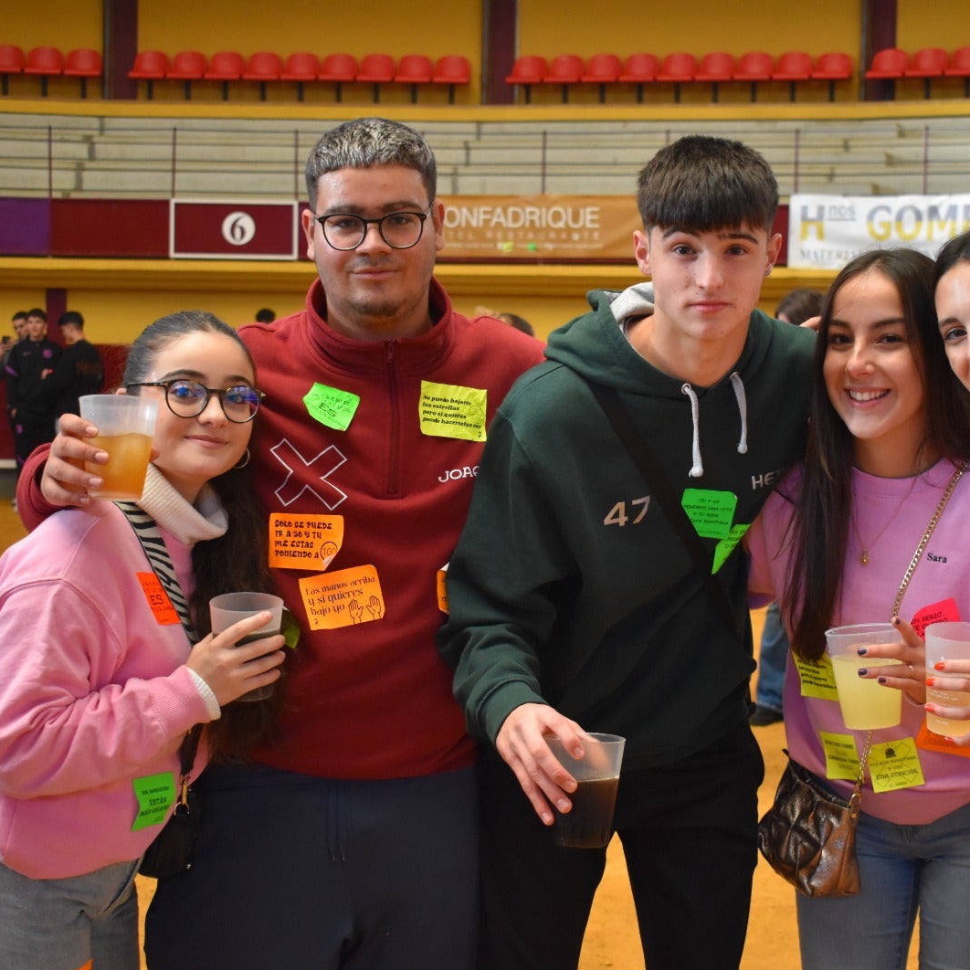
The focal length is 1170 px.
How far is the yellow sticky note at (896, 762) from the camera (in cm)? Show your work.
Endpoints: (868, 770), (920, 760)
Actual span ≈ 9.5 cm
Span in the image = √((920 − 868)² + (770 − 760)²) = 53 px
Distance from the camera = focal length × actual span ÷ span in the image = 1170 × 9.5 ÷ 53 = 209.7 cm
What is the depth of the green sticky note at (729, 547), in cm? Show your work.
Endpoints: (748, 523), (712, 572)
Actual span ≈ 11.7 cm
Span in the image = √((748 − 712)² + (572 − 523)²) = 61 px
Distance from the camera = focal length × actual span ÷ span in the image = 1170 × 11.7 ÷ 61 = 224.4 cm
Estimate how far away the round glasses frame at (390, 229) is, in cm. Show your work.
Endpoints: (316, 218), (430, 215)
Actual span ≈ 21.6 cm
Span in the image = √((430 − 316)² + (218 − 215)²) = 114 px
Distance from the camera = focal length × actual span ÷ span in the image = 1170 × 21.6 ÷ 114 = 221.7 cm
